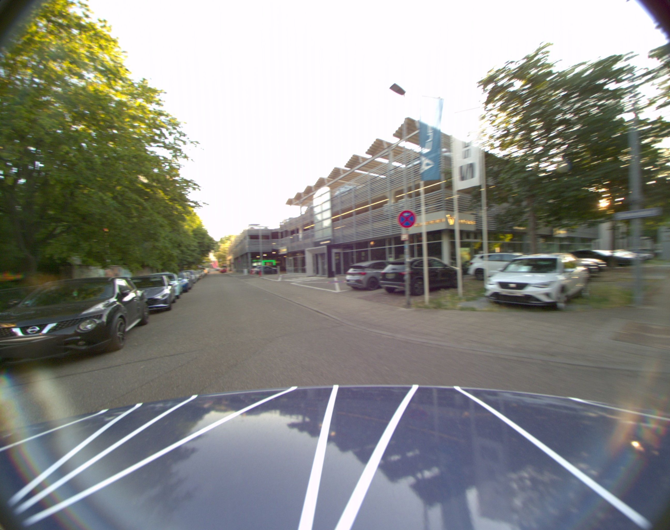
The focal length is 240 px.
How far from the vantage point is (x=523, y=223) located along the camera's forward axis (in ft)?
41.3

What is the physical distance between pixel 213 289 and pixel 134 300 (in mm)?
13430

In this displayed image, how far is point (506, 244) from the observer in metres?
18.7

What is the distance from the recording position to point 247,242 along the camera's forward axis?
52345 mm

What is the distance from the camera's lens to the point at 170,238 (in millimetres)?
10385

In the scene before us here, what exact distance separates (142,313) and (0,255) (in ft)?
28.6

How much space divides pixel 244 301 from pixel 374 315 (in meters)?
7.17

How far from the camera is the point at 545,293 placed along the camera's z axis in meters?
6.08

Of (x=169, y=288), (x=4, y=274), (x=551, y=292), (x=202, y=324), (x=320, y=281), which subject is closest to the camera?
(x=551, y=292)

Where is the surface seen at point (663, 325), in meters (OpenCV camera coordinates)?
(7.21, 1.27, 5.18)

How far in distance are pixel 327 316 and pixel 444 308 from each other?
3.86m

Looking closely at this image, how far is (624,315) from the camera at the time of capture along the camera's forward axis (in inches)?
233

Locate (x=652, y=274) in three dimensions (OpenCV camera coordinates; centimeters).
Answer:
(2045, 41, 1523)

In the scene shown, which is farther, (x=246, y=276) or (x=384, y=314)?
(x=246, y=276)

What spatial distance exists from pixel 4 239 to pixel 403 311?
52.6 ft

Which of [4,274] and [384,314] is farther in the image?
[4,274]

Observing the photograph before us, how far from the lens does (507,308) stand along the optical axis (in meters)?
7.42

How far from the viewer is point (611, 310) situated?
21.2 ft

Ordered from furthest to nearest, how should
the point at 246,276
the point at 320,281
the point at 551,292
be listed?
the point at 246,276, the point at 320,281, the point at 551,292

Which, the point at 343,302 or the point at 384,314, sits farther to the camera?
the point at 343,302

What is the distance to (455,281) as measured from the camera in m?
11.2

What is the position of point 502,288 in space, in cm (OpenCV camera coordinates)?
(475, 60, 670)

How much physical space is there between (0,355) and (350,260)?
72.2 feet
